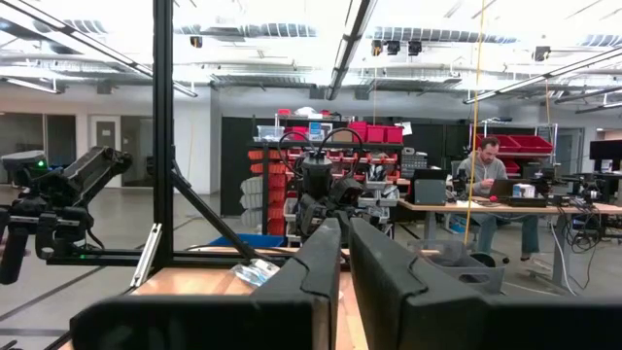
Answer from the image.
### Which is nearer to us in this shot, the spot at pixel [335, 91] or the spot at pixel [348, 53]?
the spot at pixel [348, 53]

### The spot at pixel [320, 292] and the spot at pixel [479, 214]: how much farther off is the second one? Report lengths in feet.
9.3 feet

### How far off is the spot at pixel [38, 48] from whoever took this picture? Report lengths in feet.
14.0 feet

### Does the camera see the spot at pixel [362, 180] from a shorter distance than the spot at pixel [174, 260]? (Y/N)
N

